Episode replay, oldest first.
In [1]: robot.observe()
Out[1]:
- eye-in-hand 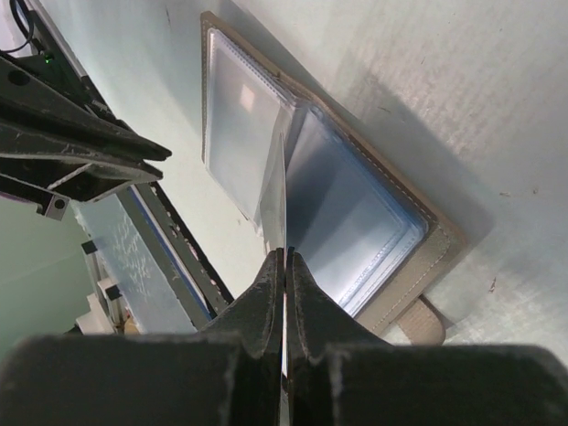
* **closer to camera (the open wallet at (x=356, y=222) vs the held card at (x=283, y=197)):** The open wallet.
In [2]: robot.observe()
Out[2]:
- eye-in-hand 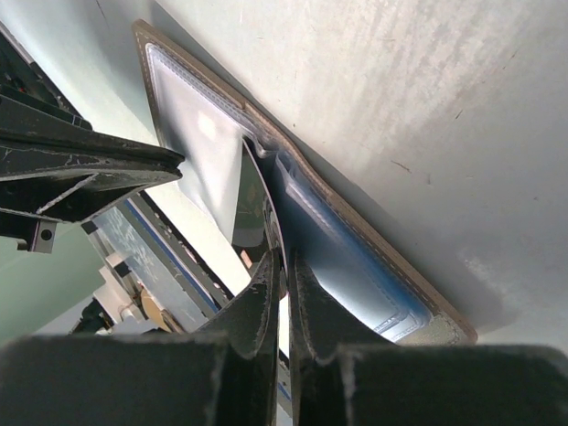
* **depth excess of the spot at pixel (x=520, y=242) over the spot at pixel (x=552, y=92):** 2.1 centimeters.
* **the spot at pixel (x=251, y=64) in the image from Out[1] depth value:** 17.2 centimeters.
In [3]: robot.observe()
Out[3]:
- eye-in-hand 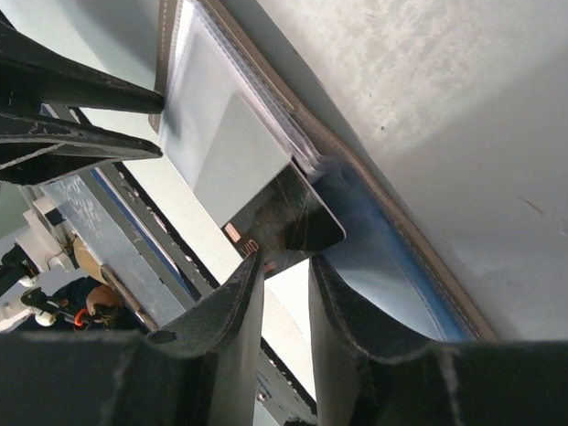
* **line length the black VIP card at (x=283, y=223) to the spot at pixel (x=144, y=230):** 24.0 centimeters.
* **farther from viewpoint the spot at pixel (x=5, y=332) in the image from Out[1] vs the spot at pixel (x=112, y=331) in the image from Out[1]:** The spot at pixel (x=5, y=332) in the image from Out[1].
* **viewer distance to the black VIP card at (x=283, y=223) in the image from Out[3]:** 13.9 centimeters.
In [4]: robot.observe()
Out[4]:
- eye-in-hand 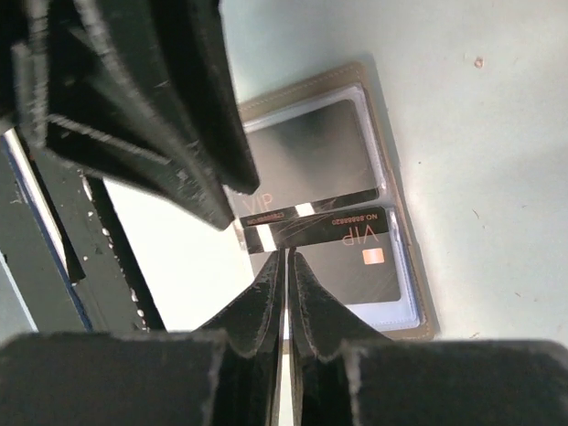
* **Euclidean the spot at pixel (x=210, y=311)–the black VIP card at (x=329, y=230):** 11.4 centimeters.
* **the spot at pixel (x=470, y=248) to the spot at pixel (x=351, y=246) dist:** 6.2 centimeters.
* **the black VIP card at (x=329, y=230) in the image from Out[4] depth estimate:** 22.3 centimeters.
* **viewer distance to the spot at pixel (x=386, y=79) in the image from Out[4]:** 20.0 centimeters.
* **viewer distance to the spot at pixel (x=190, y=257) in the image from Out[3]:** 29.9 centimeters.
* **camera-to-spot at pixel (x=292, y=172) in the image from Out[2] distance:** 12.9 centimeters.
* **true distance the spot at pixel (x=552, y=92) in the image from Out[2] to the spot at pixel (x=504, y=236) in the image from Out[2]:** 3.5 centimeters.
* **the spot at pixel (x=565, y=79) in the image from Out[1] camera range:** 9.4 centimeters.
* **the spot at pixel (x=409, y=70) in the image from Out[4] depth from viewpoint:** 19.5 centimeters.
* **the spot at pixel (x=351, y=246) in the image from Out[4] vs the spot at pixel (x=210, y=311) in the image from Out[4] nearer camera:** The spot at pixel (x=351, y=246) in the image from Out[4].
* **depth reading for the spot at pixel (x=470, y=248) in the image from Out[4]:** 20.7 centimeters.
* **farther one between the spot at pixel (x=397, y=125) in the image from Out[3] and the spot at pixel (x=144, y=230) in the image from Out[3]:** The spot at pixel (x=144, y=230) in the image from Out[3].
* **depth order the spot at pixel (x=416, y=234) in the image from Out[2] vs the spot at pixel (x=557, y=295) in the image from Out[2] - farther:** The spot at pixel (x=416, y=234) in the image from Out[2].
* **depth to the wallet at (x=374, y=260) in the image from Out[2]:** 12.1 centimeters.
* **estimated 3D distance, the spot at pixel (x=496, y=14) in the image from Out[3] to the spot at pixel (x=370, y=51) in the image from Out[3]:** 2.9 centimeters.
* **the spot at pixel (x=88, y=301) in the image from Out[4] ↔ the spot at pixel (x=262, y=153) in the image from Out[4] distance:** 19.9 centimeters.
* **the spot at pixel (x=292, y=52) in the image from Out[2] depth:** 10.6 centimeters.
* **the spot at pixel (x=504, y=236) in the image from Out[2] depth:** 8.8 centimeters.
